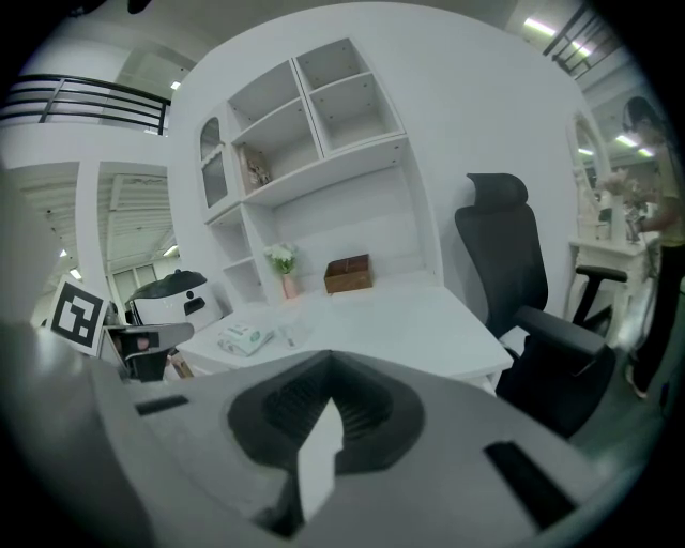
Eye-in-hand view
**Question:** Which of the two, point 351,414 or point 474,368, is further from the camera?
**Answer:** point 474,368

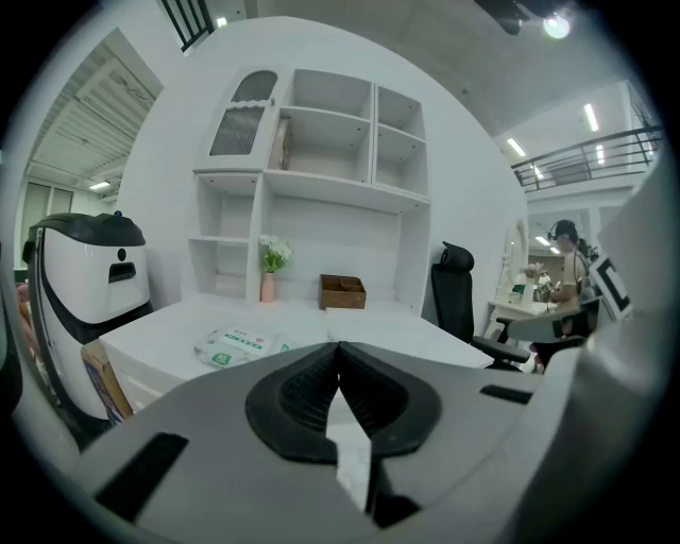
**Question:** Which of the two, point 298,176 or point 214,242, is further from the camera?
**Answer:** point 214,242

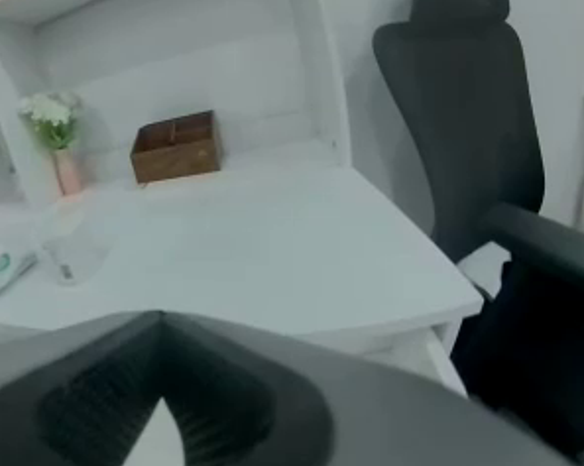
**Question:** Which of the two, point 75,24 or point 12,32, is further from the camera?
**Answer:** point 75,24

